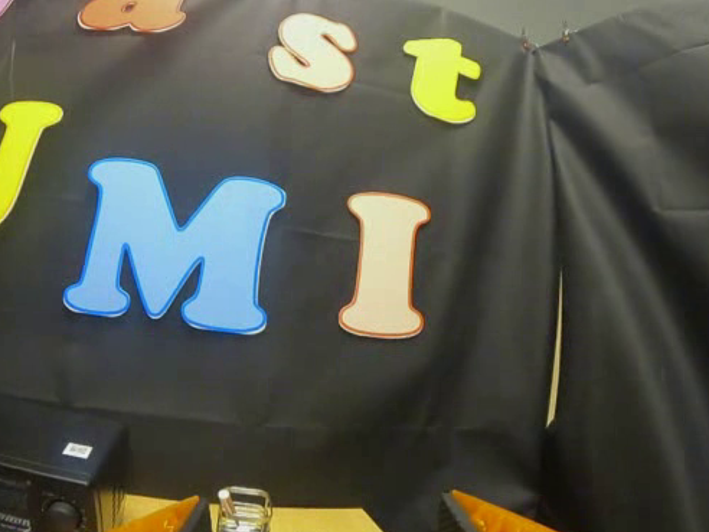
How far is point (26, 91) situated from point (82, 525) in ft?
2.662

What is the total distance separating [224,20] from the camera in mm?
812

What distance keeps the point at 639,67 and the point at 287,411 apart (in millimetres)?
1132

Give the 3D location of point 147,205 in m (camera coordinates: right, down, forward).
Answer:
(-0.331, -0.117, 0.689)

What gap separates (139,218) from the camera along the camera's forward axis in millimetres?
681

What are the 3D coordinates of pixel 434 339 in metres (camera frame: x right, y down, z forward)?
(0.149, 0.151, 0.832)

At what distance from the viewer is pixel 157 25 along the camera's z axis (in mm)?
758

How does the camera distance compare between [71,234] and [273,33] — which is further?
[273,33]

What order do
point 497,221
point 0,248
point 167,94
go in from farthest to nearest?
point 497,221 → point 167,94 → point 0,248

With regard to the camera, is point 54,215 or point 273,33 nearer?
point 54,215

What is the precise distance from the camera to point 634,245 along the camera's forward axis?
0.811m

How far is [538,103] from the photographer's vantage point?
3.432ft

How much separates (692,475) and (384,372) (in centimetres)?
64.1

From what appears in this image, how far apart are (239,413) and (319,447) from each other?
15.5 centimetres

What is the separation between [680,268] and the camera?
0.722 m

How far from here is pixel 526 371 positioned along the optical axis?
2.888ft

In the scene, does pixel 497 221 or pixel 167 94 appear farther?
pixel 497 221

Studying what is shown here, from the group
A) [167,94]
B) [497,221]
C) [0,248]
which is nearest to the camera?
[0,248]

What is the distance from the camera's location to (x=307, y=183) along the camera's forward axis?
79.8cm

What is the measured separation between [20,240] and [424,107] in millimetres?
830

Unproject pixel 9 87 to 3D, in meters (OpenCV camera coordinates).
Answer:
(-0.633, -0.409, 0.627)

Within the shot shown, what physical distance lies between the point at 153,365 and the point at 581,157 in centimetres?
99.8

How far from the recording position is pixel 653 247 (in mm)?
775
